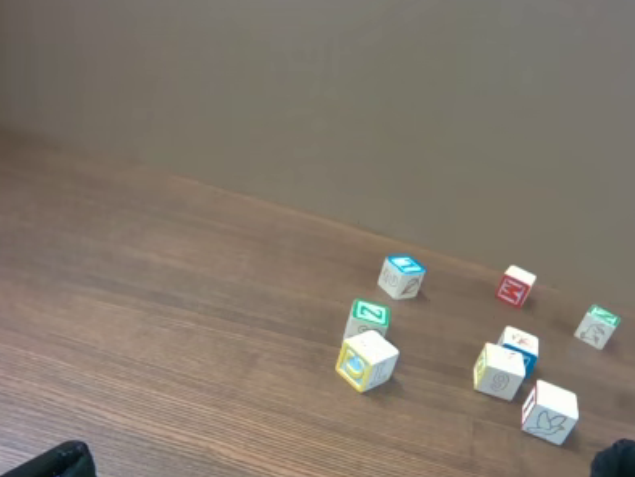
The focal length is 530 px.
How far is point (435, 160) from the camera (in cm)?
58.4
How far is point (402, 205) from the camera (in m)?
0.614
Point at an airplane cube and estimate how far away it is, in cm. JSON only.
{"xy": [551, 403], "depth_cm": 37.5}
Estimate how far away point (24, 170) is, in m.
0.546
